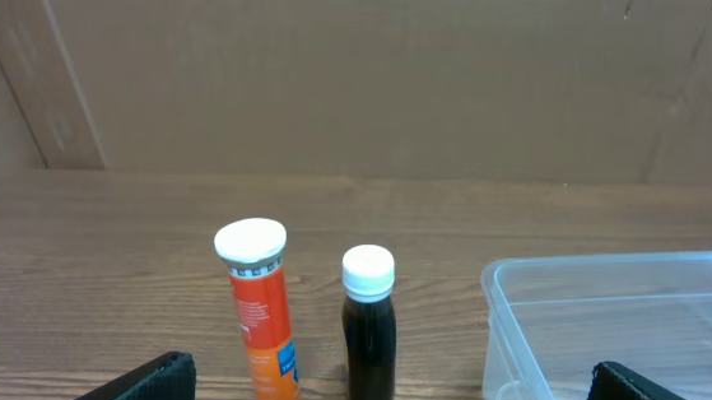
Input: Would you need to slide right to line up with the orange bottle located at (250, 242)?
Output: No.
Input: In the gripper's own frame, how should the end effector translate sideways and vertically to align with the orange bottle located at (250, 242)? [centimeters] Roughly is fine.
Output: 7 to the left, 2 down
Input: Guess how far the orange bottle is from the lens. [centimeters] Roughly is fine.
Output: 20
